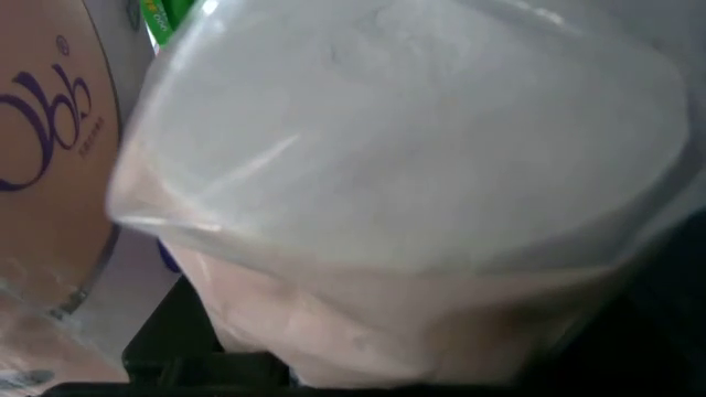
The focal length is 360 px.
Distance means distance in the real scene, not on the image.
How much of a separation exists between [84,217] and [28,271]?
0.064 feet

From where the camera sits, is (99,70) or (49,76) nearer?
(49,76)

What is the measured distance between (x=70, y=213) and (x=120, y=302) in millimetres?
45

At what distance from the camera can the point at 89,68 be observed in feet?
0.37

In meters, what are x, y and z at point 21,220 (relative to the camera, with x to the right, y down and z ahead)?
(-0.082, 0.006, 0.091)

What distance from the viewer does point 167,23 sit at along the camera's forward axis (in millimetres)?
375

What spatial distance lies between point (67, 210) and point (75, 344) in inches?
1.86

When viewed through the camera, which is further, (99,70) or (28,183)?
(99,70)

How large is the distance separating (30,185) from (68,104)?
0.03m

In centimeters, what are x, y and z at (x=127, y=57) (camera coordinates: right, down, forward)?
(-8.5, -5.3, 14.0)

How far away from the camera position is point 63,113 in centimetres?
9.9

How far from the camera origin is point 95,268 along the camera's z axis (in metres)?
0.12

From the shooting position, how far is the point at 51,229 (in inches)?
3.89

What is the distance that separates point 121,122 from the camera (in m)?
0.13

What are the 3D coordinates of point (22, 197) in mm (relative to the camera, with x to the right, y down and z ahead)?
(-80, 0, 90)

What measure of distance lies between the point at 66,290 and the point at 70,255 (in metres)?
0.01

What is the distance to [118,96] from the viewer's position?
0.13 m

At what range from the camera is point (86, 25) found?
11.4cm

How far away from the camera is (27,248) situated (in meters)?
0.09
